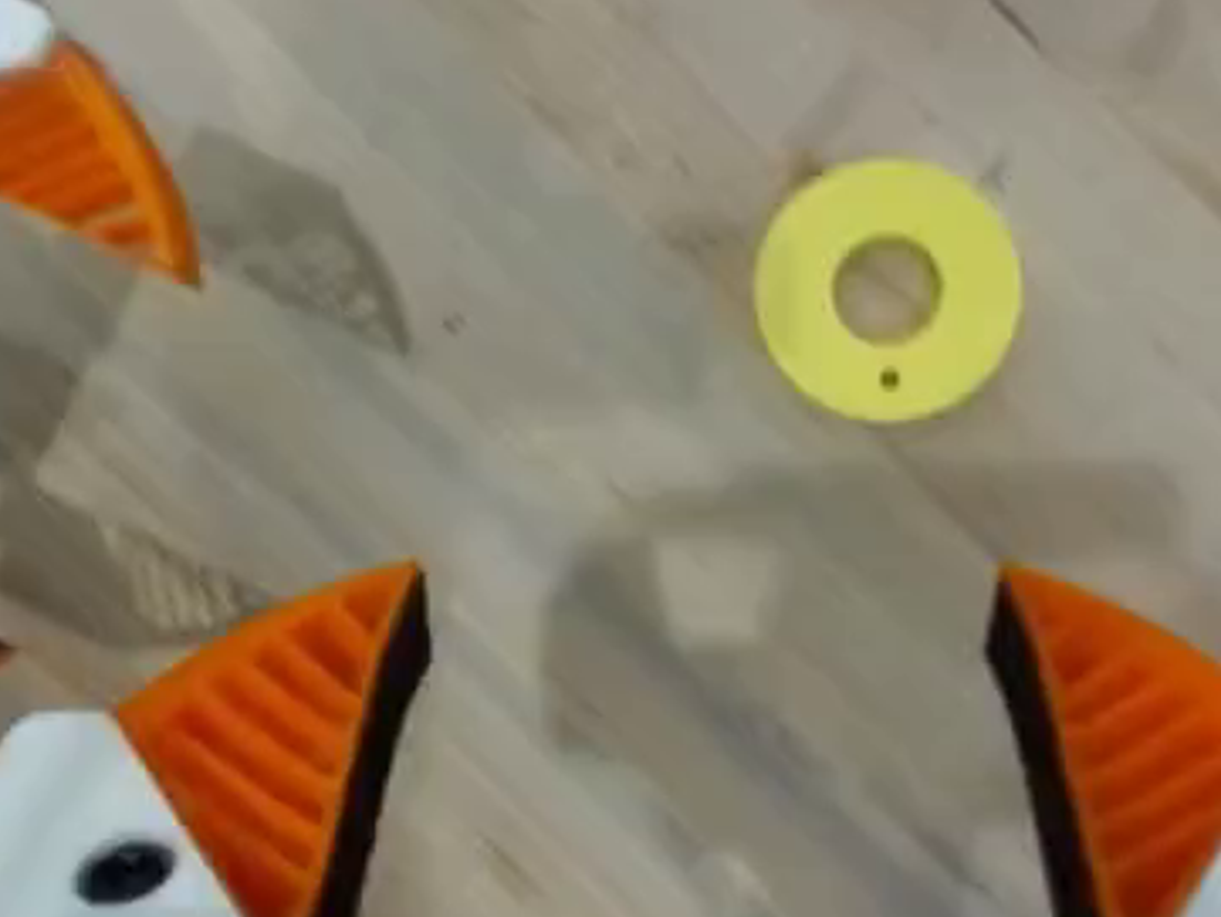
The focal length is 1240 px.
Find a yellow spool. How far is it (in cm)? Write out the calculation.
Pixel: (881, 201)
Endpoints: (755, 291), (1023, 291)
Size in pixels = 1023 - 755 = 268 px
True size ≈ 8.9 cm
Distance from the camera = focal length · true size / size in pixels = 1240 · 8.9 / 268 = 41.2 cm
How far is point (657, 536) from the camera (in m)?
0.439
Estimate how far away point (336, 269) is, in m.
0.436
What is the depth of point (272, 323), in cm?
43.8
